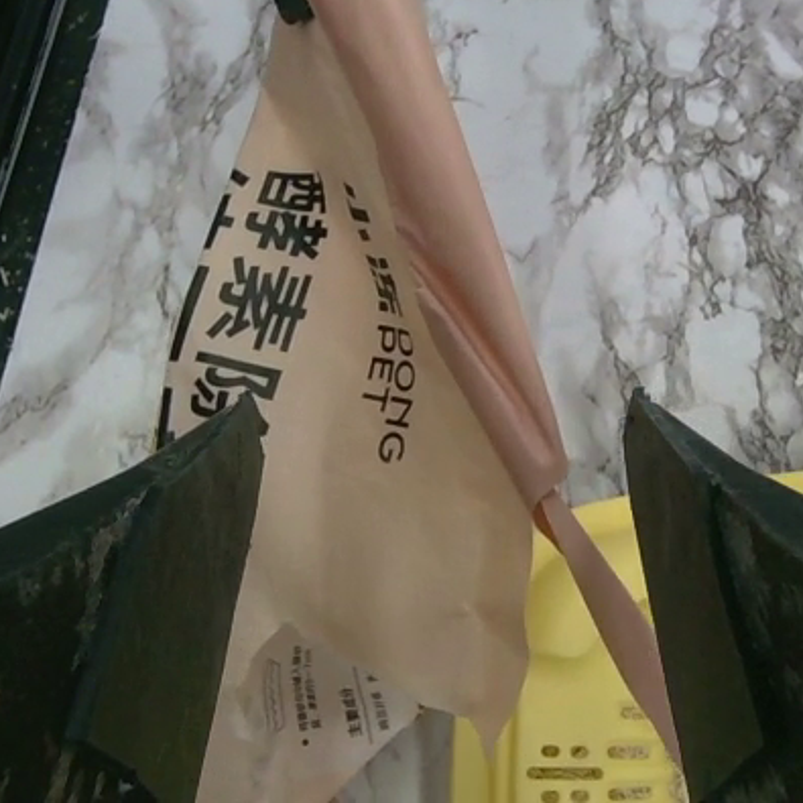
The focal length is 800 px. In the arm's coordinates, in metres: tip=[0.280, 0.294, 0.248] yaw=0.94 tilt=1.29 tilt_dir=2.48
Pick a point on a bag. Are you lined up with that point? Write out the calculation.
Bag: pixel (350, 590)
Going straight down, the gripper lands at: (427, 479)
Offset right in the picture ≈ -0.017 m
Offset up in the picture ≈ -0.024 m
Picture right, in the arm's axes = (cos(yaw), sin(yaw)) = (cos(0.94), sin(0.94)) = (0.590, 0.808)
Picture up, in the arm's axes = (-sin(yaw), cos(yaw)) = (-0.808, 0.590)
Move = offset right × picture right + offset up × picture up = -0.017 × (0.590, 0.808) + (-0.024) × (-0.808, 0.590) = (0.009, -0.028) m
Goal = tip + move = (0.280, 0.294) + (0.009, -0.028) = (0.289, 0.266) m
Length of the move = √(0.009² + (-0.028)²) = 0.029 m
Lined up (within 0.02 m)? 0.029 ≥ 0.02, so no
